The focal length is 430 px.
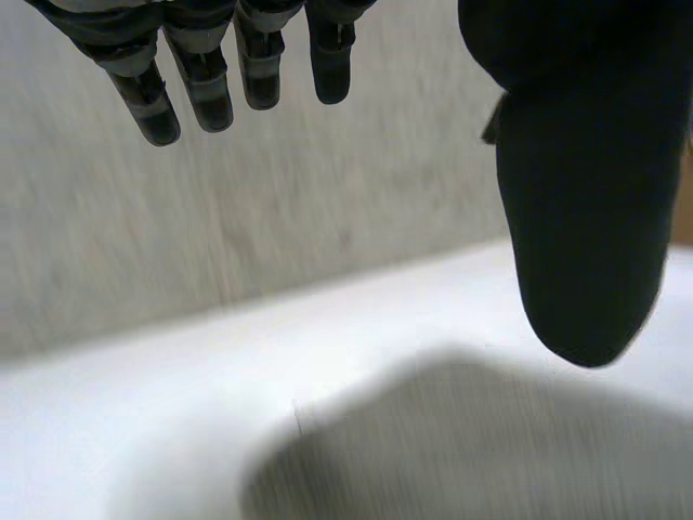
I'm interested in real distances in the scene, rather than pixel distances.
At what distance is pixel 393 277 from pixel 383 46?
393mm

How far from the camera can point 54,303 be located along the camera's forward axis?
55.2cm

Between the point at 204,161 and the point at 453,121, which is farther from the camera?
the point at 453,121

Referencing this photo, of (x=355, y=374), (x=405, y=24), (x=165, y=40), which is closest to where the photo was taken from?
(x=355, y=374)

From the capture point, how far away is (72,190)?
0.541 metres

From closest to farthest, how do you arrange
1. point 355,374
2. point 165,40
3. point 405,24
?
1. point 355,374
2. point 165,40
3. point 405,24

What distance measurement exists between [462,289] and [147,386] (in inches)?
16.81

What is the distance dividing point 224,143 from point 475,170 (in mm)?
491

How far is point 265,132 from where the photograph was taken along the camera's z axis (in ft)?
2.117

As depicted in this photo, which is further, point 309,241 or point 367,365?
point 309,241

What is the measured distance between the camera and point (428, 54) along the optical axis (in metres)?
0.757

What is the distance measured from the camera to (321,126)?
2.244ft

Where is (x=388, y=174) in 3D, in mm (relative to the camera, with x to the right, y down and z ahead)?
(72, -157, 755)

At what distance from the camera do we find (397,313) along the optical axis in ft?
1.820

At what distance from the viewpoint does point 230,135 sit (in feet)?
2.039

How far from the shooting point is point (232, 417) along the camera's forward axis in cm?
36.6

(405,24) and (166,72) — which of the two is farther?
(405,24)

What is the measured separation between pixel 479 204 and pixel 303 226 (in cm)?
38.3

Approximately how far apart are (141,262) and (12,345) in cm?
18.3

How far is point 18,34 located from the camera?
495 mm

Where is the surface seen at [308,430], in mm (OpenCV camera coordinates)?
(-32, 134, 340)

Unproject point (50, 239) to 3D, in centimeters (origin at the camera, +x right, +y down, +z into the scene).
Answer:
(-38.1, -3.0, 54.0)

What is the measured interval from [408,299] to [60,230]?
1.543ft
